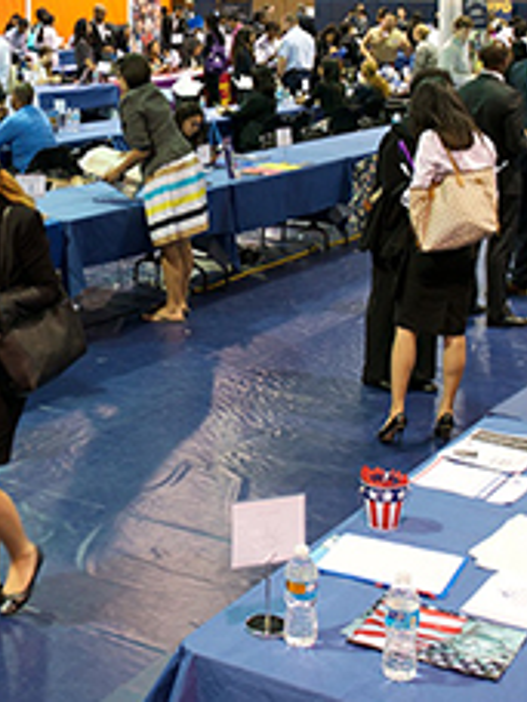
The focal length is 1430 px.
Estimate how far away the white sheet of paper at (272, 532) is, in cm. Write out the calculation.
Edge pixels: (230, 532), (306, 532)
Real size ≈ 13.9 cm
Apparent size = 306 - 230 = 76 px
Depth = focal length * real size / apparent size = 1430 * 13.9 / 76 = 261.5 cm
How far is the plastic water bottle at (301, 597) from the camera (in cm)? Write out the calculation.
Edge pixels: (302, 544), (301, 648)
Real size ≈ 18.5 cm
Apparent size = sqrt((302 - 301)^2 + (648 - 544)^2) = 104 px
Depth = focal length * real size / apparent size = 1430 * 18.5 / 104 = 254.4 cm
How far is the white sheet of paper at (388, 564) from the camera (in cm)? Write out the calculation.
Edge pixels: (312, 548), (455, 578)
Real size ≈ 29.6 cm
Apparent size = sqrt((455 - 312)^2 + (578 - 548)^2) = 146 px
Depth = focal length * real size / apparent size = 1430 * 29.6 / 146 = 289.9 cm
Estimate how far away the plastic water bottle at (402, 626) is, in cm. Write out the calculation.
Edge pixels: (402, 571), (398, 682)
Real size ≈ 19.0 cm
Apparent size = sqrt((402 - 398)^2 + (682 - 571)^2) = 111 px
Depth = focal length * real size / apparent size = 1430 * 19.0 / 111 = 244.8 cm
